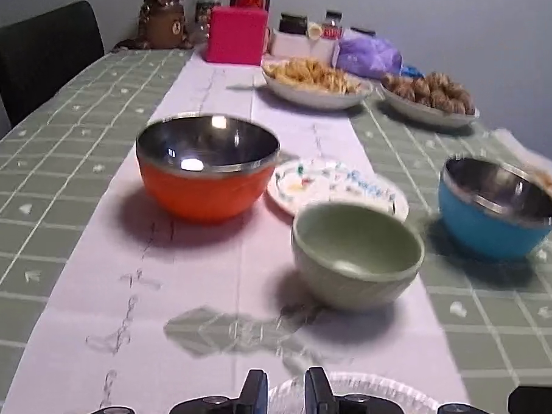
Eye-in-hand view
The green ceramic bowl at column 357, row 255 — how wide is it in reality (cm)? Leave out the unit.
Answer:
9.7
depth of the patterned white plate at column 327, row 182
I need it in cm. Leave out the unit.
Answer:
49.0
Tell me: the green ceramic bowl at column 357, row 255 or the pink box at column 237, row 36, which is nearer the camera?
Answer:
green ceramic bowl
